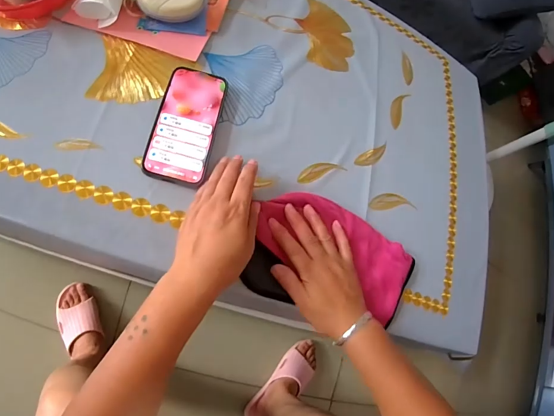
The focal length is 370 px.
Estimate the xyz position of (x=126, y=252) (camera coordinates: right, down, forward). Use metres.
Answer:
(-0.170, 0.049, 0.390)

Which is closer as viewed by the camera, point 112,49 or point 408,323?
point 112,49

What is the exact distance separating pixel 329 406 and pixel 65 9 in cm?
110.9

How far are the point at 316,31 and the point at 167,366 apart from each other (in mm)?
572

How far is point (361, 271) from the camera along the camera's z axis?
492 millimetres

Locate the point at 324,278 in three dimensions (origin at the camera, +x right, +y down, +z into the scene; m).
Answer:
(0.058, 0.083, 0.434)

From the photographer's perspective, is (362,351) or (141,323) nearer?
(141,323)

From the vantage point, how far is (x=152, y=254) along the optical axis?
0.40 meters

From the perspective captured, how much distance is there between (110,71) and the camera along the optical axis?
16.97 inches

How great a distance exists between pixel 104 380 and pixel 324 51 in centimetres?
57.3

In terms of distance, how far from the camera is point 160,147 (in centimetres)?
41.9

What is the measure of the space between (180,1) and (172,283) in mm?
397

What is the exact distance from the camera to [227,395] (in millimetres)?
816

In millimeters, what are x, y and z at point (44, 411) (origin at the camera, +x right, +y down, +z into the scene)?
(-247, 220, 293)

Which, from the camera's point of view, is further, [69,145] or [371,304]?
[371,304]

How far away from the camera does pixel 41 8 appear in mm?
382

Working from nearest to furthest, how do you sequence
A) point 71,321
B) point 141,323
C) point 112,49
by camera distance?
1. point 141,323
2. point 112,49
3. point 71,321

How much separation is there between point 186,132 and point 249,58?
0.17 meters

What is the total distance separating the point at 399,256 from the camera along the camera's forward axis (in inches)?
20.34

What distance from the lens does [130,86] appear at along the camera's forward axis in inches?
17.16

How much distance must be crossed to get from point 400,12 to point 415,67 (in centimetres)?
56.9

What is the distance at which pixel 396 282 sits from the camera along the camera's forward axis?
50.4 cm

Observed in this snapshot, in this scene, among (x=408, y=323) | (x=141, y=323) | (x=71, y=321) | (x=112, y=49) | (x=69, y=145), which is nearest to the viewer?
(x=141, y=323)
